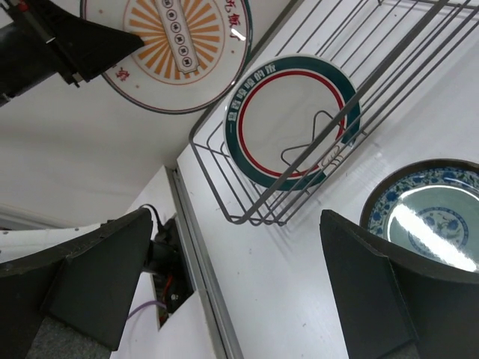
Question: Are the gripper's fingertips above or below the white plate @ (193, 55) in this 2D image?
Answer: below

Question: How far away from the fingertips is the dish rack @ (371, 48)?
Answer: 43.7 centimetres

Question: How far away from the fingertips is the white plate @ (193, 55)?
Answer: 29.0 centimetres

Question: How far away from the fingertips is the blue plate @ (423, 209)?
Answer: 26.2 centimetres

